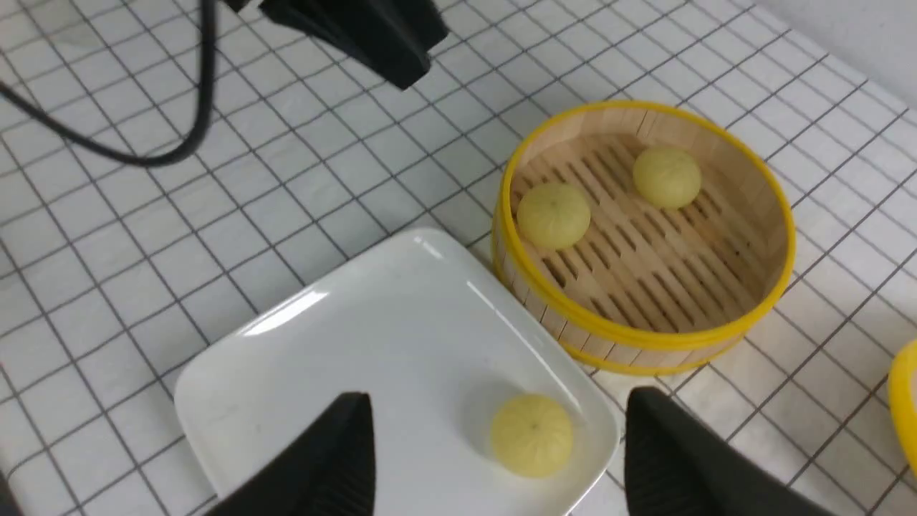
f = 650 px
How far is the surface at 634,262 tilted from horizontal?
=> 0°
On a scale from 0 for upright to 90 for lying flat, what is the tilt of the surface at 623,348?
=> 2°
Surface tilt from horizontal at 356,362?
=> 1°
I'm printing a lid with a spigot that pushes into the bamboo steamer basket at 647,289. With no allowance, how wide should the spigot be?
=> 216 millimeters
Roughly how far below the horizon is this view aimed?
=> 57°
